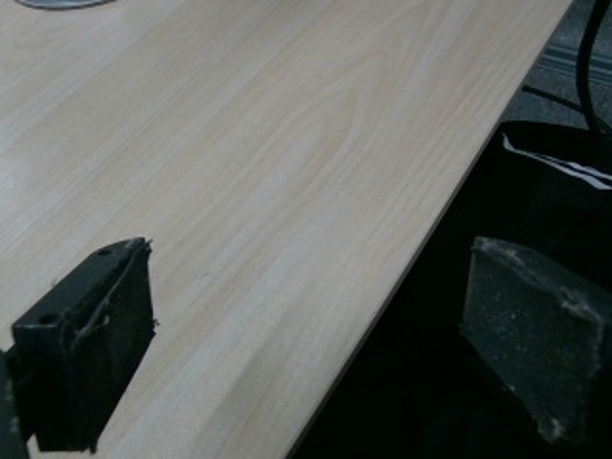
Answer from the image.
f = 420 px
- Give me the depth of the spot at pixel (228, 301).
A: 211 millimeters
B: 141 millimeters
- B
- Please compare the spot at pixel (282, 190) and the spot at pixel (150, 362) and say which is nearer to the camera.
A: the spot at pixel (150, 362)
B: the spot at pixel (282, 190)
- A
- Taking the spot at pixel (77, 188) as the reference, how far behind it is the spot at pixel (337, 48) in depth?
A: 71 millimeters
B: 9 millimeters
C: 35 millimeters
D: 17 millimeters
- C
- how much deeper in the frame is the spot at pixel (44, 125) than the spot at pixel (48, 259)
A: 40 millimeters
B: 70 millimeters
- A
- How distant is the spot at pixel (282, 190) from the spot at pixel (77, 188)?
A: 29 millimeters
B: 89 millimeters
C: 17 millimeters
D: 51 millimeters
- B
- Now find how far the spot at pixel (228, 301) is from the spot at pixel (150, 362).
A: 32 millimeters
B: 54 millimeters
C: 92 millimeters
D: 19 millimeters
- A
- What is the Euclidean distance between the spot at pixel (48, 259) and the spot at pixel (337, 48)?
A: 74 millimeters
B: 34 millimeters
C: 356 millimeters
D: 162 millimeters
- D
